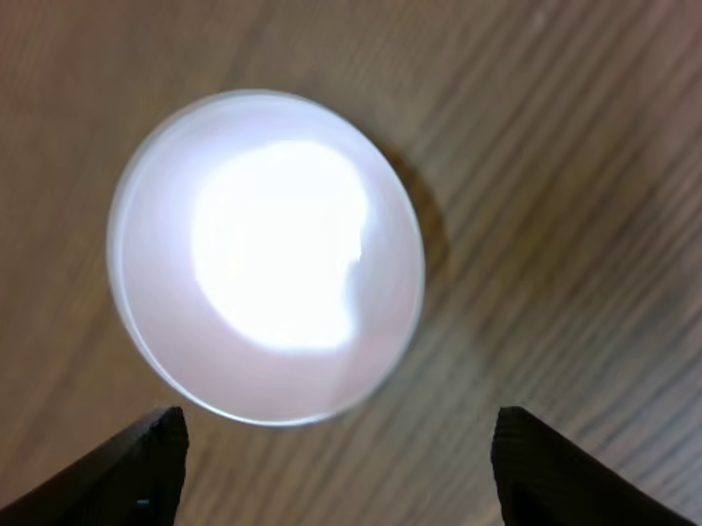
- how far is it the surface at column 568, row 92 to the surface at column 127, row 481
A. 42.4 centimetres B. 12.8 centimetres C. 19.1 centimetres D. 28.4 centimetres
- C. 19.1 centimetres
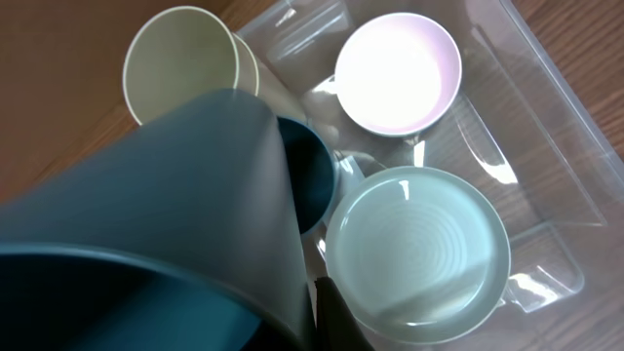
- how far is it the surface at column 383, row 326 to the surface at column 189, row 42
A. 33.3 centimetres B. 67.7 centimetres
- A. 33.3 centimetres
